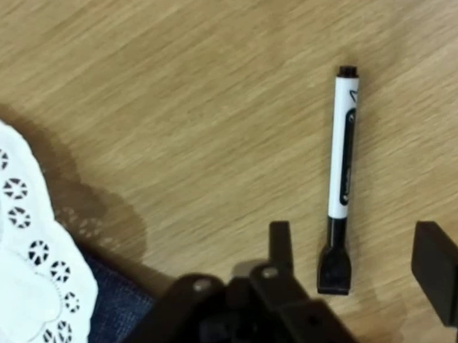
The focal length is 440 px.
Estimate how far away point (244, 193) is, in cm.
23.4
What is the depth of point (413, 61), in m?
0.21
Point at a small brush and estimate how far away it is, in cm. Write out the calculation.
Pixel: (338, 183)
Endpoints: (333, 294), (344, 66)
Size in the image = sqrt((344 - 333)^2 + (294 - 66)^2) = 228 px
Actual size ≈ 11.9 cm
Distance = focal length * actual size / size in the image = 440 * 11.9 / 228 = 23.0 cm
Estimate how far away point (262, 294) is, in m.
0.11
